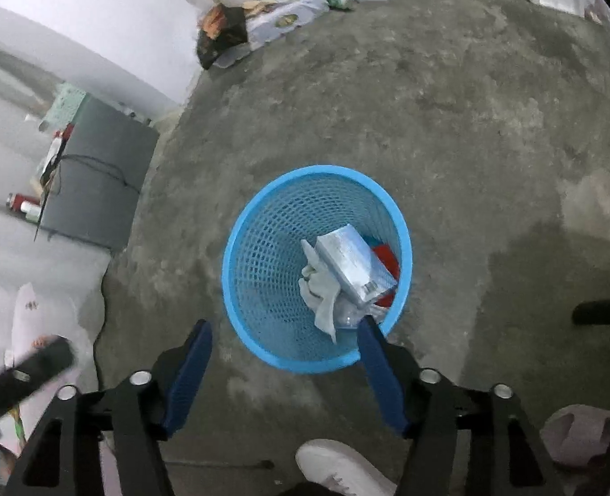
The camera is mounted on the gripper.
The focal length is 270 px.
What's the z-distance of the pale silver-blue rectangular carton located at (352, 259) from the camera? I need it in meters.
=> The pale silver-blue rectangular carton located at (352, 259) sits about 0.415 m away.
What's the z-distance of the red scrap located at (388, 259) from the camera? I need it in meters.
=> The red scrap located at (388, 259) sits about 0.438 m away.
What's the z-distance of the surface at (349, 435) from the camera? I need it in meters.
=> The surface at (349, 435) sits about 0.438 m away.
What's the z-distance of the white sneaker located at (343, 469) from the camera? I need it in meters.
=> The white sneaker located at (343, 469) sits about 0.368 m away.
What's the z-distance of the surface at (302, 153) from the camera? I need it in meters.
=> The surface at (302, 153) sits about 0.630 m away.
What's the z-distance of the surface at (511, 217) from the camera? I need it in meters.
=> The surface at (511, 217) sits about 0.384 m away.
